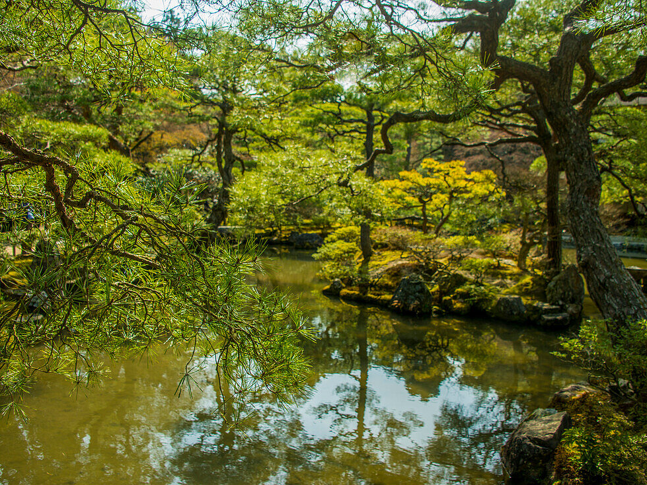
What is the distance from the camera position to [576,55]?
414cm

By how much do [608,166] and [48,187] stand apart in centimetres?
749

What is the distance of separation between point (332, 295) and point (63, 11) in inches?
266

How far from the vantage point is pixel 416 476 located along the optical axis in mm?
2840

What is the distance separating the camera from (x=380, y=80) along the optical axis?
8.83ft

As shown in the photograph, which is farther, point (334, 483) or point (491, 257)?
point (491, 257)

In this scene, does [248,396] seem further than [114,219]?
Yes

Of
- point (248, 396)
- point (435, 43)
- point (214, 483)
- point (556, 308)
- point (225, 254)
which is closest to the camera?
point (225, 254)

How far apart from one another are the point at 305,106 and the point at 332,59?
21.3ft

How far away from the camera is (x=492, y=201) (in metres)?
8.01

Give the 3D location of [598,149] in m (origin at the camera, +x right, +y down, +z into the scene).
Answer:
(4.61, -1.57, 6.74)

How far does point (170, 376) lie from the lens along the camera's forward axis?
13.9 feet

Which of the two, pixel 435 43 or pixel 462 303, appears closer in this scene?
pixel 435 43

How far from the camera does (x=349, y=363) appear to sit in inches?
189

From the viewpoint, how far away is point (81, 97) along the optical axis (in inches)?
312

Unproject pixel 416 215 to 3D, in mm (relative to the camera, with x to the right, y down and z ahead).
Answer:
(2612, -774, 11429)

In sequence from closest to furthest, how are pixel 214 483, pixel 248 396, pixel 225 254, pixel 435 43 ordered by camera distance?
pixel 225 254 → pixel 435 43 → pixel 214 483 → pixel 248 396

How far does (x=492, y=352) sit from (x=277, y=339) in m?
4.72

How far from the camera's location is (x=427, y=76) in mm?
2535

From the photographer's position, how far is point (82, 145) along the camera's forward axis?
16.7ft

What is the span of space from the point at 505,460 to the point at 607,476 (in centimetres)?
77

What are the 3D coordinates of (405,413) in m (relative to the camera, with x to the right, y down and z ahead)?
(0.74, 1.55, 3.68)

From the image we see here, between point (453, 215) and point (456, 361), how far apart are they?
3980mm
